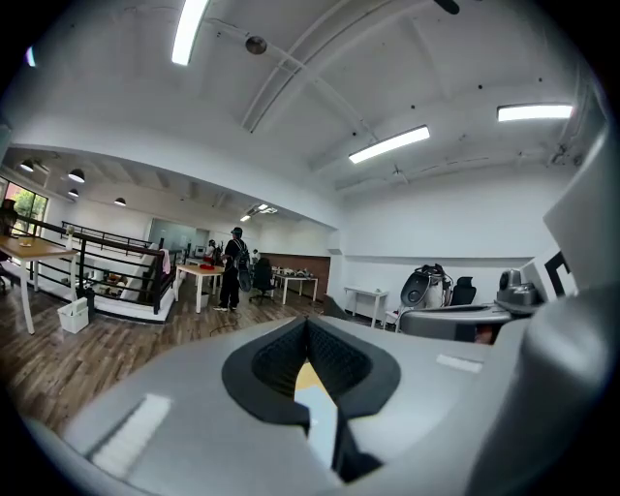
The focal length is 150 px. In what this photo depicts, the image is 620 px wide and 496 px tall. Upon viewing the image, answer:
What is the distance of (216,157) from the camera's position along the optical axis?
2.00m

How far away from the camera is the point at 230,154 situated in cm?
215.2

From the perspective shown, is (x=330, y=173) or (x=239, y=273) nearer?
(x=239, y=273)

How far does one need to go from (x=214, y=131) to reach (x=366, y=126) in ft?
8.18

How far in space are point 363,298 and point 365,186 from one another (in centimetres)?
284.7

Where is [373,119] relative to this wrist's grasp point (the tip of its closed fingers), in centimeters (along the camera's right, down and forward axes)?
(112.3, -216.7, 175.9)

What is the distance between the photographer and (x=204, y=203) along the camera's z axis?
555.8cm

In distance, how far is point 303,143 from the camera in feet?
8.96

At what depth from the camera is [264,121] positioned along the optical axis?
2.08 meters

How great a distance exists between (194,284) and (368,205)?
5.60 meters

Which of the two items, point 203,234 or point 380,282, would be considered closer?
point 380,282

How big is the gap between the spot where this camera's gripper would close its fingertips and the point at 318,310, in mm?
3944

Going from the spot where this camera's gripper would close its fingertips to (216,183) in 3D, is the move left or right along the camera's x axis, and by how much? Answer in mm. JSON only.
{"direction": "left", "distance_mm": 1447}

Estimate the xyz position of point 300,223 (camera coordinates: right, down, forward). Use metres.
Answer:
(-0.211, -0.900, 5.859)

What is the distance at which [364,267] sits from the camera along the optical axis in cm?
346.9

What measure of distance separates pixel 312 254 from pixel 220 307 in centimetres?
331.2

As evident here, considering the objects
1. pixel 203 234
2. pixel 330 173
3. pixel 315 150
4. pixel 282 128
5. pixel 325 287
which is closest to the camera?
pixel 282 128

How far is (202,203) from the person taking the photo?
551.8 cm

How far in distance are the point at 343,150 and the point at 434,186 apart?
2.08m

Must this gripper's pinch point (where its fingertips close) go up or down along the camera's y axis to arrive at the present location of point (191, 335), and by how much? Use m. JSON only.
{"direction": "down", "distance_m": 1.129}

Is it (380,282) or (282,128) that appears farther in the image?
(380,282)

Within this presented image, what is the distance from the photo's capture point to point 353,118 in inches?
74.58

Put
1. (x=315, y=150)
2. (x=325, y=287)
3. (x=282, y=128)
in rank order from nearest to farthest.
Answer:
(x=282, y=128)
(x=315, y=150)
(x=325, y=287)

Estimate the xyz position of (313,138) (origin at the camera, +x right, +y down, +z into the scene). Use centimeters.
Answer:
(14.9, -215.7, 254.4)

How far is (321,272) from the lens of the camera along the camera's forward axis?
15.360ft

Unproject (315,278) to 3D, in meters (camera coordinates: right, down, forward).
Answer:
(0.301, 1.070, 4.634)

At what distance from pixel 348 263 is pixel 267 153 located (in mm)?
3258
